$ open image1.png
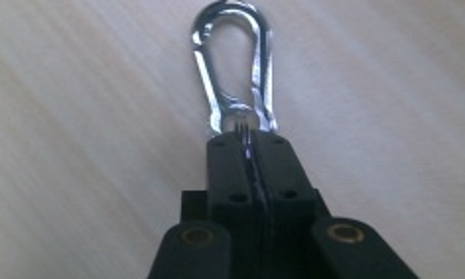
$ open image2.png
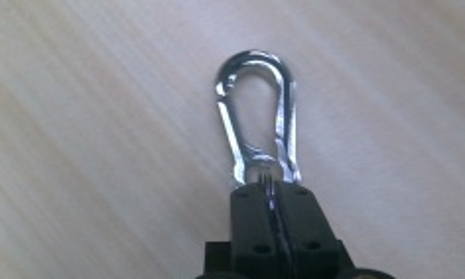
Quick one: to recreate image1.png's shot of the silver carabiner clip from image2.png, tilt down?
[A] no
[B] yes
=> [B]
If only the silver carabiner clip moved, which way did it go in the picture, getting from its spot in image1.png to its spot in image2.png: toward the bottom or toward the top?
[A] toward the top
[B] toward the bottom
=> [B]
